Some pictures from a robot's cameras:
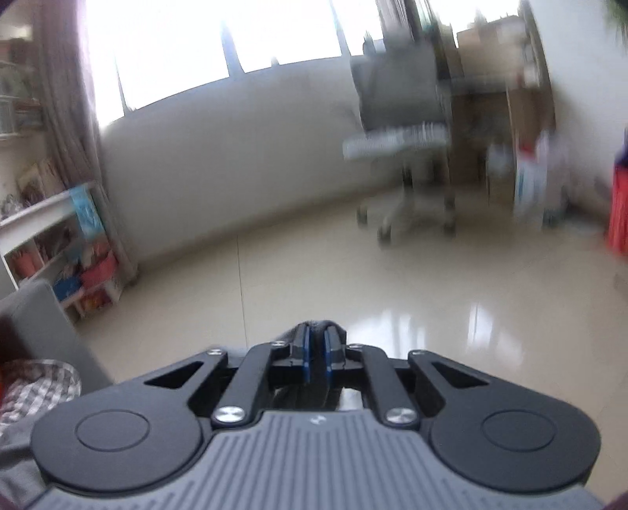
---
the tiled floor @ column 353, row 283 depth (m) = 1.11
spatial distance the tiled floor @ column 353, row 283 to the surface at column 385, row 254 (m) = 0.23
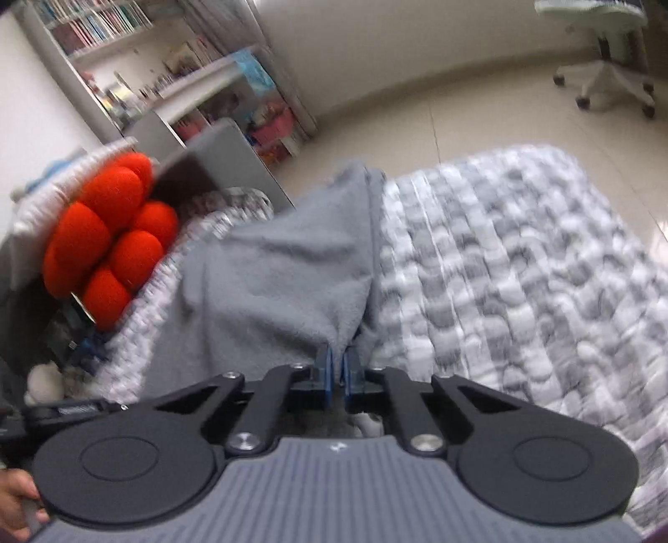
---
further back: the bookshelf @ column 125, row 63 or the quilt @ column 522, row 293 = bookshelf
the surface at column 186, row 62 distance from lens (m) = 1.36
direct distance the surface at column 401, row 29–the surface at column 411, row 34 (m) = 0.06
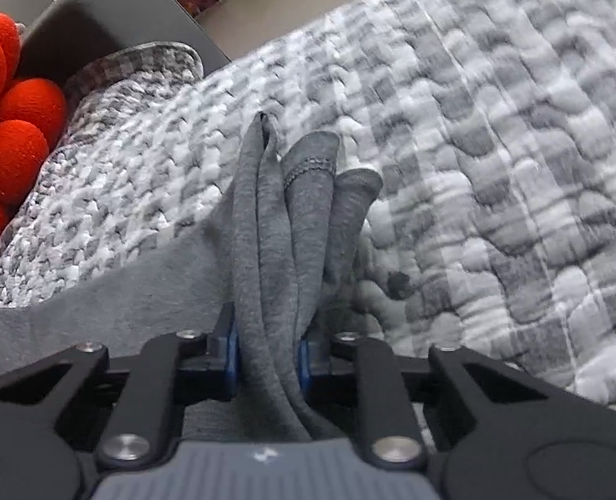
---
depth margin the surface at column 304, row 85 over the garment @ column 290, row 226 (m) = 0.12
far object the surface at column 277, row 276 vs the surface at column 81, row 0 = surface at column 81, row 0
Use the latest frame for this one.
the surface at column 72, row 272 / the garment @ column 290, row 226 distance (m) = 0.25
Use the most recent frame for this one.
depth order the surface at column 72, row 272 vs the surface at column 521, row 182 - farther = surface at column 72, row 272
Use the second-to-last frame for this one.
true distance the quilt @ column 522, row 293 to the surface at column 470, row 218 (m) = 0.08
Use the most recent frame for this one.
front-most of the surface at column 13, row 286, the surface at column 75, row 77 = surface at column 13, row 286
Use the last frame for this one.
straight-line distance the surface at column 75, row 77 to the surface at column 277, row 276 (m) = 0.64
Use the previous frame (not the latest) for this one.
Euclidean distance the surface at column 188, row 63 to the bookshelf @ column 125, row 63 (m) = 0.40
